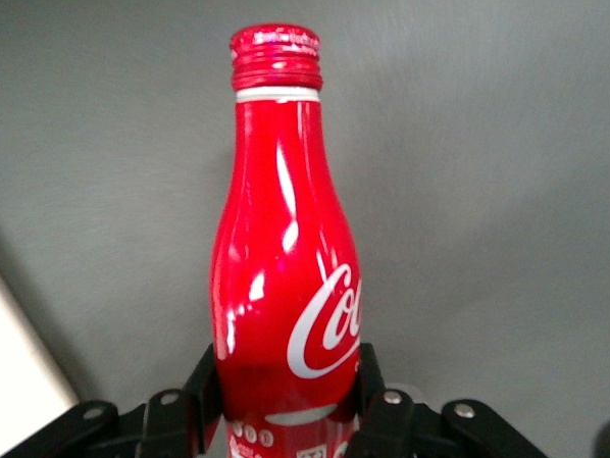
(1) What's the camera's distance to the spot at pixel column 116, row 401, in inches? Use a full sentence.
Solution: The range from the camera to the spot at pixel column 116, row 401 is 8.9 in.
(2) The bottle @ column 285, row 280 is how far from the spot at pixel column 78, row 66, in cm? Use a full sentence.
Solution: The real-world distance between the spot at pixel column 78, row 66 and the bottle @ column 285, row 280 is approximately 17.9 cm.
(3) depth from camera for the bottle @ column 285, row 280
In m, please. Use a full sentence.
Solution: Along the camera's viewing axis, the bottle @ column 285, row 280 is 0.109 m out.
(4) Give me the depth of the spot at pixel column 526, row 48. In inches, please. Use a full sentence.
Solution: The distance from the camera to the spot at pixel column 526, row 48 is 8.1 in.
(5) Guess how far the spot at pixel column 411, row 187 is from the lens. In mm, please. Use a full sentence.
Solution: The spot at pixel column 411, row 187 lies at roughly 214 mm from the camera.
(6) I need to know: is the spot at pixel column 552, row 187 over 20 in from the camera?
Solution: no
